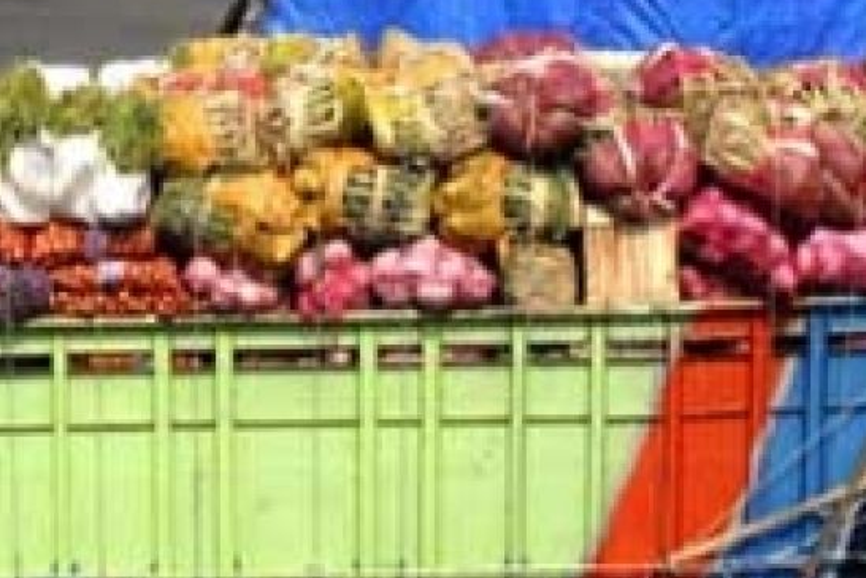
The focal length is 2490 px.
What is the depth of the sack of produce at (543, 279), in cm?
1047.7
